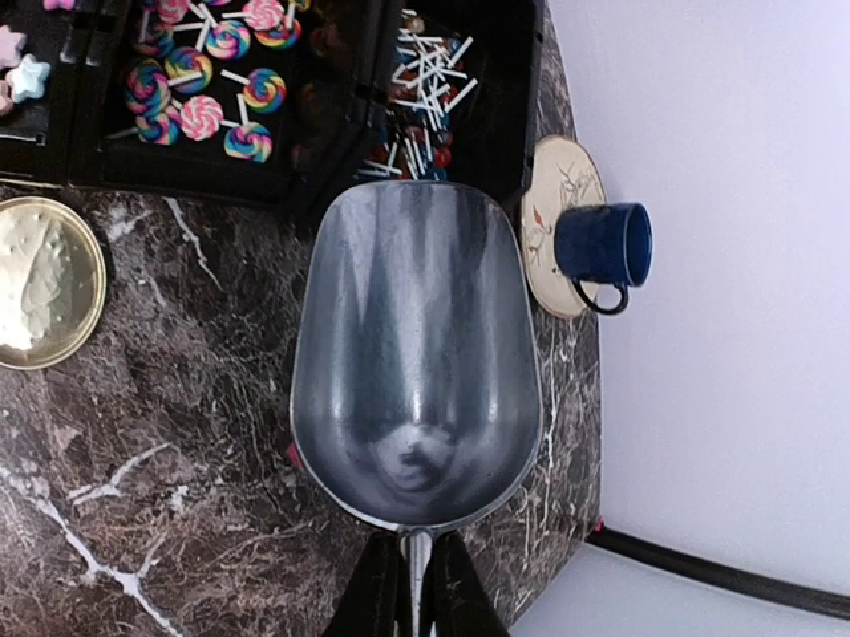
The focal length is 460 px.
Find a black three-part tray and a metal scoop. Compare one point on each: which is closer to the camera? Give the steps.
Black three-part tray: at (55, 138), depth ~ 13.8 cm
Metal scoop: at (417, 410), depth ~ 11.1 cm
Depths: 11.1 < 13.8
Answer: metal scoop
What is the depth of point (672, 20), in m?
0.391
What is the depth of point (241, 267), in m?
0.257
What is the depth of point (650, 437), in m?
0.610
